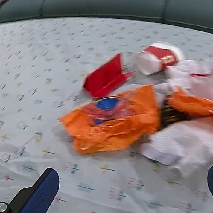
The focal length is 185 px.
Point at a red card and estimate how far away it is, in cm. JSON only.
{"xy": [106, 79], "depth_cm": 34.1}
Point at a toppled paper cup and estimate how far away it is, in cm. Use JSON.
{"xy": [155, 60], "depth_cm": 34.6}
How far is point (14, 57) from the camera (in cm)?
41.3
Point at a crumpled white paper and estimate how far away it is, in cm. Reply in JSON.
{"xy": [185, 147], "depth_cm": 22.2}
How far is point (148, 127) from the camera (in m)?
0.261
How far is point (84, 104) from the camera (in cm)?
32.5
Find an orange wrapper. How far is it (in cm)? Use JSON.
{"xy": [113, 123], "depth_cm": 27.5}
